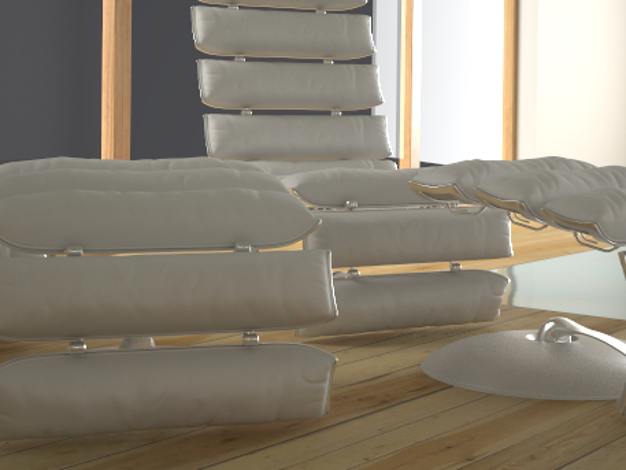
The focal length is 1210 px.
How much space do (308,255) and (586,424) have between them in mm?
568

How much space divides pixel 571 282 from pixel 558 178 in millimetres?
1516

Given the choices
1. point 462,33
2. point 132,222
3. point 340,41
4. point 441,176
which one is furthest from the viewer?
point 462,33

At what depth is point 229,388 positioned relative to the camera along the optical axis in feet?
6.55

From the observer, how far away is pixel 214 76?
330cm

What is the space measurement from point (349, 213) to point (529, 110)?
396cm

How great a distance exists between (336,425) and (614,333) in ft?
3.61

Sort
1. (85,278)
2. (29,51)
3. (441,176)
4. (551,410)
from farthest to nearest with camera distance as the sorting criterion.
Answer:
(29,51) > (441,176) > (551,410) > (85,278)

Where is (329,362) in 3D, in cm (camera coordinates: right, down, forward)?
(3, 21, 205)

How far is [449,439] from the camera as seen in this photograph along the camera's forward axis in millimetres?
2028

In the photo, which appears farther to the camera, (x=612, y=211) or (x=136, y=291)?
(x=612, y=211)

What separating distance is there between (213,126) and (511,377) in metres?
1.26

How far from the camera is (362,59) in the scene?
18.1ft

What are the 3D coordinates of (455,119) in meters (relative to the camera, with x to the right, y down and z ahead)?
(0.73, -0.59, 6.18)

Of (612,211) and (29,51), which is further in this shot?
(29,51)

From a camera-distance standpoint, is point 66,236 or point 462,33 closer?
point 66,236

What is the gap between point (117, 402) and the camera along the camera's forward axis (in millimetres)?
1950

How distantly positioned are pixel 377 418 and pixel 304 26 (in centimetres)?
159

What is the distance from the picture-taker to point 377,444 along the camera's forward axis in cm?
199

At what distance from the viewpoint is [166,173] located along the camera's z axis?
226 cm

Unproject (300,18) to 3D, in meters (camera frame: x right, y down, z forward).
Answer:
(-0.04, -0.62, 3.46)

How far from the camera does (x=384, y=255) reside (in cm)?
280

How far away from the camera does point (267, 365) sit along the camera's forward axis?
6.65ft
